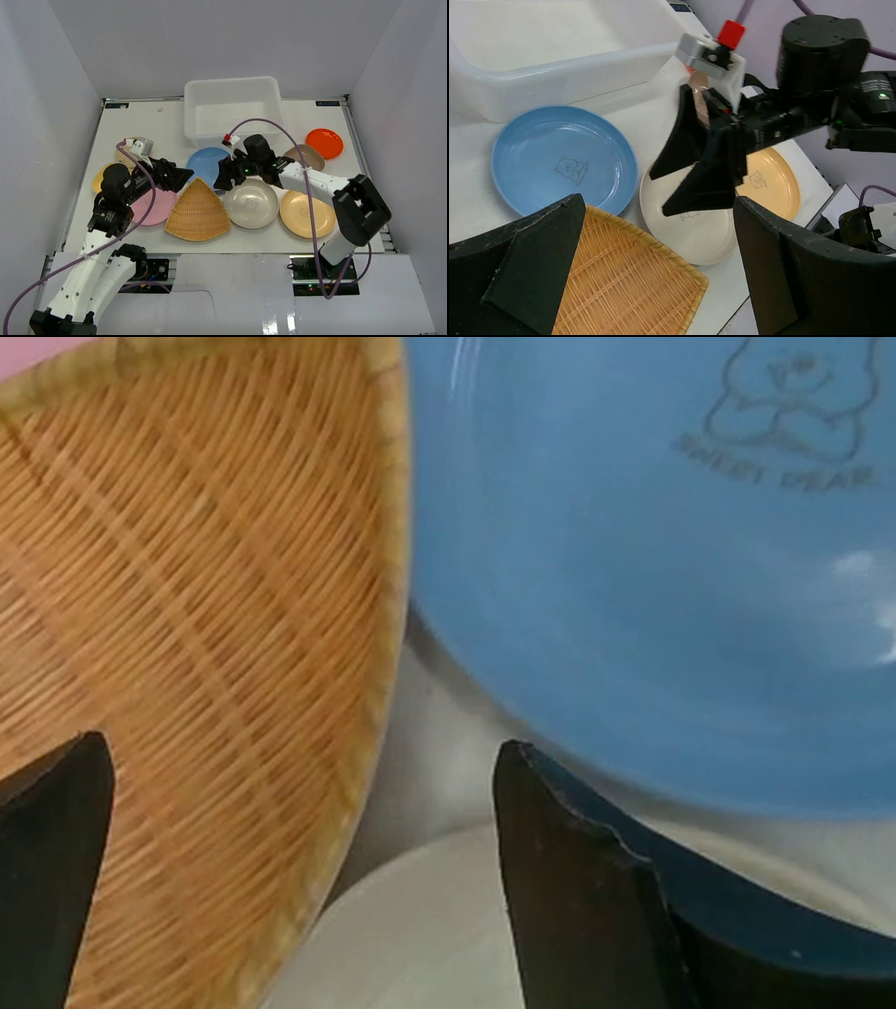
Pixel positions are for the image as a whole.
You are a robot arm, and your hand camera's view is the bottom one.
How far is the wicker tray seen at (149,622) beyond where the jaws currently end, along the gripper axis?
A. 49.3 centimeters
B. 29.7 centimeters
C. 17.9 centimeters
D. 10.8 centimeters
D. 10.8 centimeters
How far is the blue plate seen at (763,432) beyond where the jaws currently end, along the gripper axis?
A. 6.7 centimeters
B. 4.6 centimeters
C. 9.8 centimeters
C. 9.8 centimeters
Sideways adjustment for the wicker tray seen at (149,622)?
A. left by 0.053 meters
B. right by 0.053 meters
A. left by 0.053 meters
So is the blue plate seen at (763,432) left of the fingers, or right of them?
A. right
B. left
A. right
